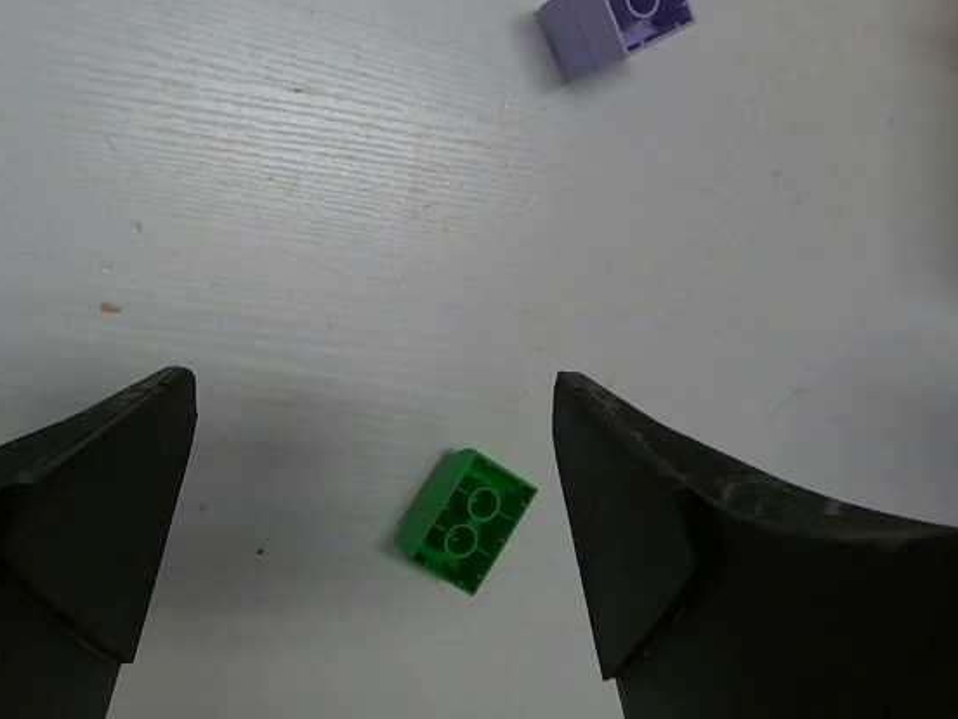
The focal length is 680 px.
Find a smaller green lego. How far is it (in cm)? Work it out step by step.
Pixel: (464, 520)
Endpoints: (429, 571), (496, 463)
Apparent size = √((496 − 429)² + (571 − 463)²) = 127 px
Real size ≈ 4.7 cm
Depth = focal length × real size ÷ apparent size = 680 × 4.7 ÷ 127 = 25.2 cm
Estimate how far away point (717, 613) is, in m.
0.073
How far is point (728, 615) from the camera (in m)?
0.070
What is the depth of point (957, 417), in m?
0.341
